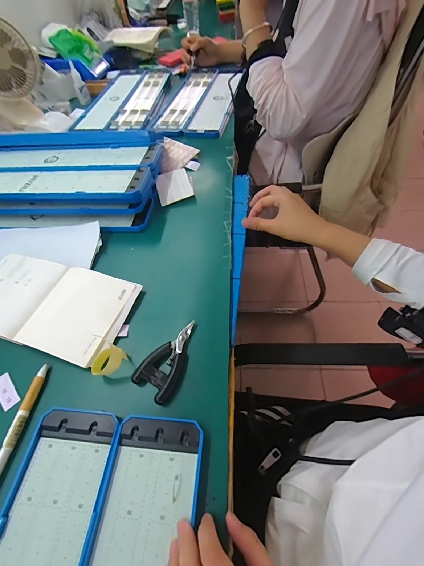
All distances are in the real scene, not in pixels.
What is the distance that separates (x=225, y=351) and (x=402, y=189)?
6.382 ft

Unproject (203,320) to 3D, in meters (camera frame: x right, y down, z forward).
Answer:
(-0.011, 0.049, 0.350)

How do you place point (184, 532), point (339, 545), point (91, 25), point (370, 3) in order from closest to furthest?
point (184, 532), point (339, 545), point (370, 3), point (91, 25)

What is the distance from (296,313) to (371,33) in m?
0.926

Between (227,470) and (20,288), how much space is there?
14.28 inches

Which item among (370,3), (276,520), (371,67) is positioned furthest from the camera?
(371,67)

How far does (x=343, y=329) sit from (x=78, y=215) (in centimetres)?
113.5

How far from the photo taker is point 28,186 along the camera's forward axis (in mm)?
492

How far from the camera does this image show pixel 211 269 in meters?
0.396

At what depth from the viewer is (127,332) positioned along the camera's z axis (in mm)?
355

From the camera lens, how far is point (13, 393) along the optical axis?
0.317m

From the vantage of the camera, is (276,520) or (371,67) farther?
(371,67)

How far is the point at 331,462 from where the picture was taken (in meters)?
0.303

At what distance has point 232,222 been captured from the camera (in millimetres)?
452

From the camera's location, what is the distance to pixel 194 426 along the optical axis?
0.887 ft

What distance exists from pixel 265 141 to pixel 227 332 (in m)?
0.617

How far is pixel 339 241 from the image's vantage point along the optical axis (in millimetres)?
386

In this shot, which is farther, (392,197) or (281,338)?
(281,338)

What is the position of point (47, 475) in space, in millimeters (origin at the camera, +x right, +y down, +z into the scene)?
(-161, 187, 263)

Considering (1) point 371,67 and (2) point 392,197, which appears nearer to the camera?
(1) point 371,67

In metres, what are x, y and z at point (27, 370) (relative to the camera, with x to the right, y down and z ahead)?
(-0.229, 0.108, 0.335)

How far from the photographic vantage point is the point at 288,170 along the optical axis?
0.759m

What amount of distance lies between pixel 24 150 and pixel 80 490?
2.123 ft
